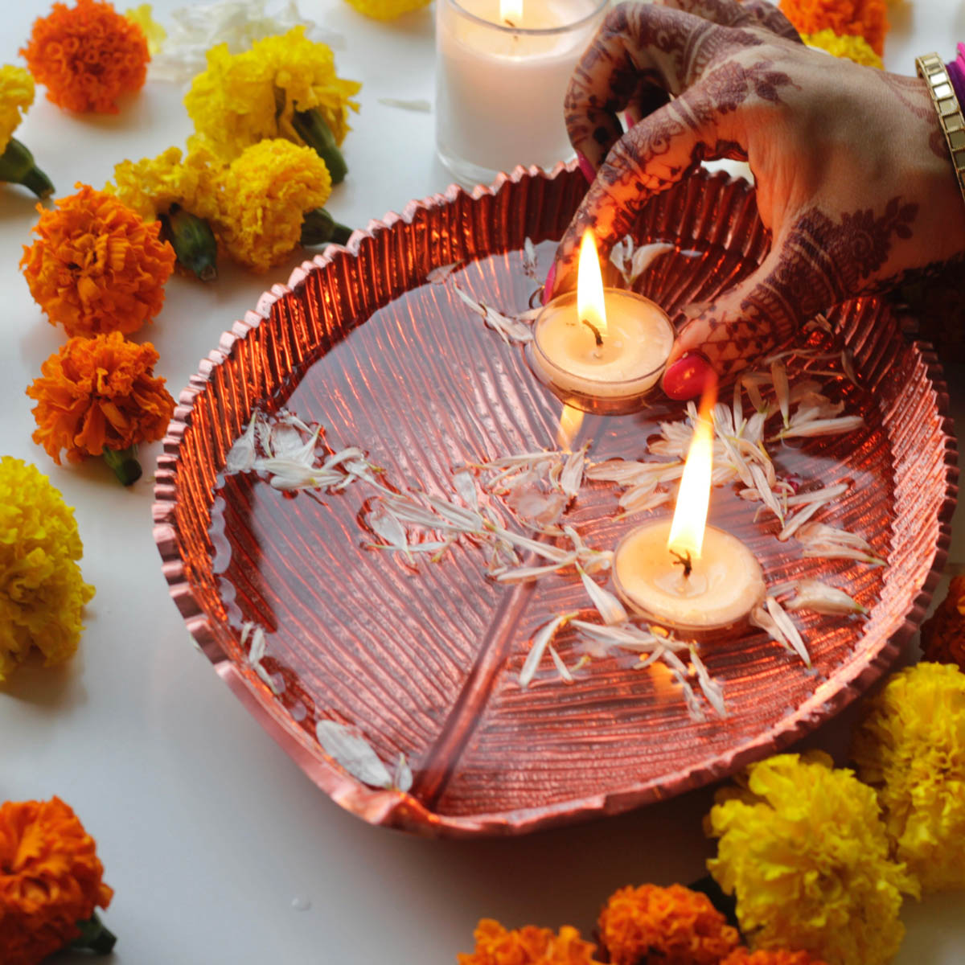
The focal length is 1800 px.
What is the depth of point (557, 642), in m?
0.447
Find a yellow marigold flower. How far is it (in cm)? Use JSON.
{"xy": [265, 93], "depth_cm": 58.3}
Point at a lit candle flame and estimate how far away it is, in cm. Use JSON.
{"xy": [696, 484], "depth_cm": 45.2}
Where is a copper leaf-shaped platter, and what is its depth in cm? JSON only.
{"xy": [449, 608], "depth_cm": 45.4}
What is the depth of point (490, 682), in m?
0.437
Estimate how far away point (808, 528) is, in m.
0.475
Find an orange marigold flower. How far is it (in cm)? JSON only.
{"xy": [97, 265], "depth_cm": 51.9}
